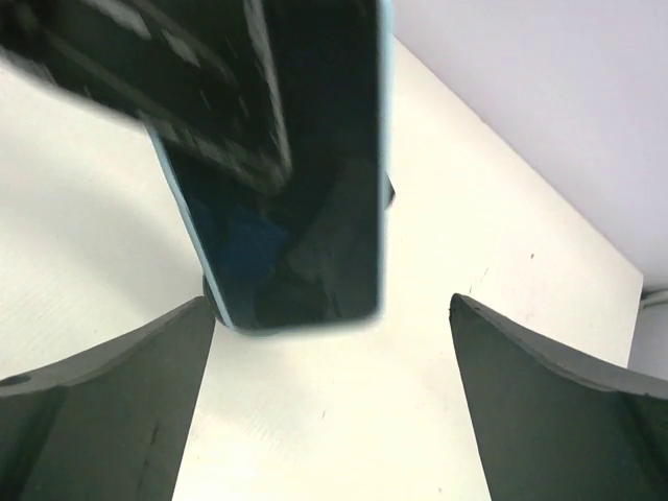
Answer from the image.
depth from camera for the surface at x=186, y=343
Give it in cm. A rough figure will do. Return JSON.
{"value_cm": 12}
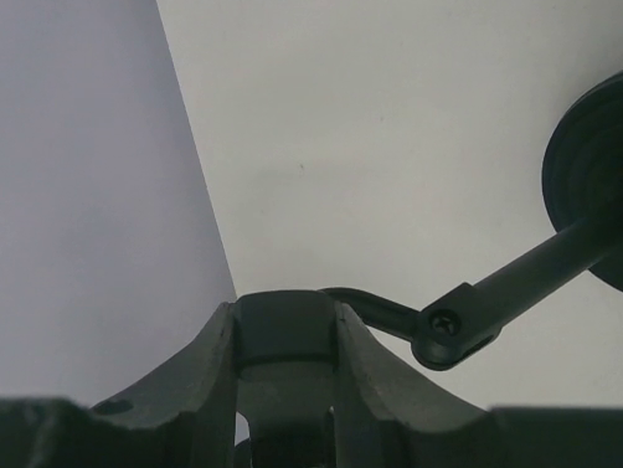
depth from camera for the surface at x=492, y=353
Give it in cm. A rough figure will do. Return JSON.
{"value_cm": 35}
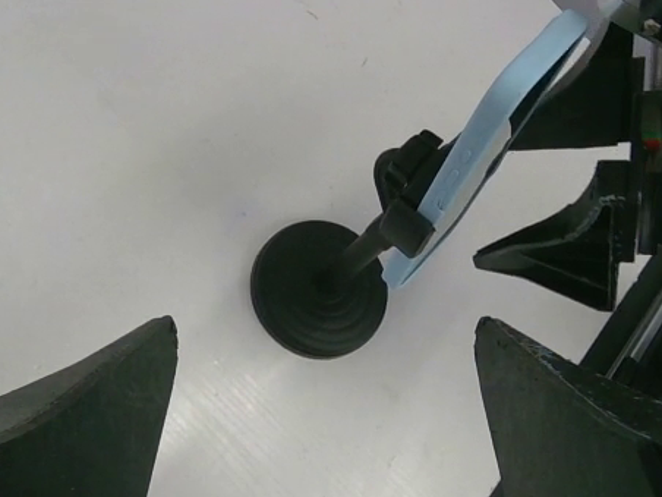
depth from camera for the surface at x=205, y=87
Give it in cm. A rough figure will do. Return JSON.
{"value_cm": 49}
